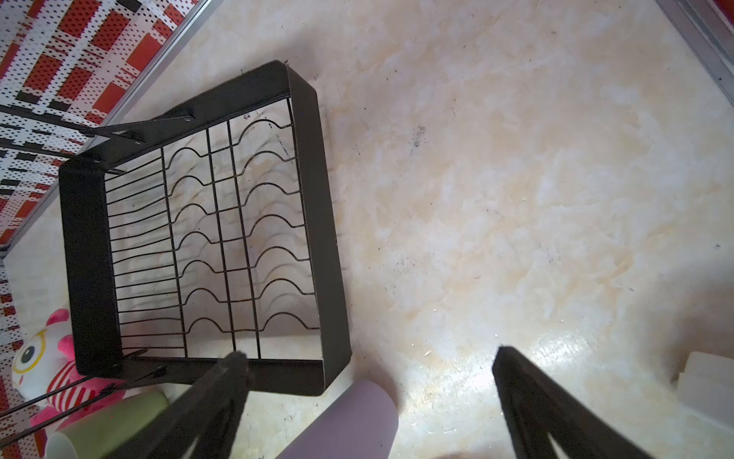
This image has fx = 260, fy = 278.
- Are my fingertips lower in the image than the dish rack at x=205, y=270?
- Yes.
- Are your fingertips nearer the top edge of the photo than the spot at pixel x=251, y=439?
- Yes.
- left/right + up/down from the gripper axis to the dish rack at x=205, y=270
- It's 22.6 cm to the left and 11.8 cm down.
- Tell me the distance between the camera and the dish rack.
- 34.9 cm or so.
